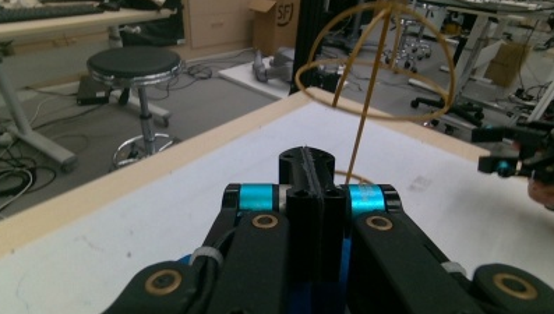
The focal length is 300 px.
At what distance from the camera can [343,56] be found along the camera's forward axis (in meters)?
3.260

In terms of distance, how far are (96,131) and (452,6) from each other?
84.34 inches

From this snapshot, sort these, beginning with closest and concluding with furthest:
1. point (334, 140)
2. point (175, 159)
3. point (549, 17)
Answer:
point (175, 159), point (334, 140), point (549, 17)

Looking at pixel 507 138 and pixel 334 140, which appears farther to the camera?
pixel 334 140

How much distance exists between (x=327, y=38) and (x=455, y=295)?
4008 millimetres

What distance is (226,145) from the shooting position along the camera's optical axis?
52.9cm

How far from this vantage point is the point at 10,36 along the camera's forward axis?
99.9 centimetres

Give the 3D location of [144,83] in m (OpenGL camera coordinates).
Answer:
(-0.443, 0.247, -1.007)

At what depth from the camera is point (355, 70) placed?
9.628 feet

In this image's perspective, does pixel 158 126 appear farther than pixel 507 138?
Yes

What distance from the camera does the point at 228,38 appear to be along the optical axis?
3012 millimetres

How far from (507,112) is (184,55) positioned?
2.651 metres

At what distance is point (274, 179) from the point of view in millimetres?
465

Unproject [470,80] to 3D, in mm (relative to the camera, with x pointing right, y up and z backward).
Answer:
(1907, 755, -2977)

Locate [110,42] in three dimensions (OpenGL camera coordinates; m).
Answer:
(-0.942, 0.648, -1.703)

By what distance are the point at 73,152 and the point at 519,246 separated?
175.4 cm

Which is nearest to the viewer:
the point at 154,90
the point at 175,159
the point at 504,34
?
the point at 175,159

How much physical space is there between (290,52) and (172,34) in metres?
1.072

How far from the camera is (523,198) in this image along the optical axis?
47.4cm

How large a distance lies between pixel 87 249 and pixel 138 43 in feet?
8.235

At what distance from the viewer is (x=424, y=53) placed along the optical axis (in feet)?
11.580

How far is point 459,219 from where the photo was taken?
16.64 inches

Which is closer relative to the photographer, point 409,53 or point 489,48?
point 489,48
